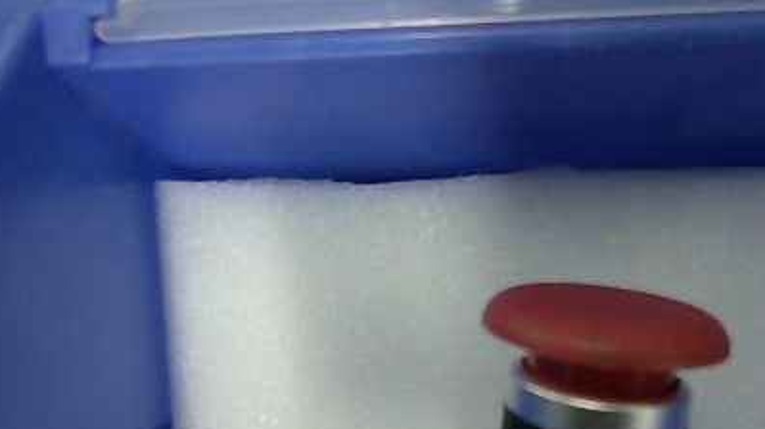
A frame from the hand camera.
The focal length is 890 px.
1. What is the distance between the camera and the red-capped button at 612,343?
I'd estimate 13.0cm.
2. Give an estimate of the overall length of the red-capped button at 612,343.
3.7cm end to end.
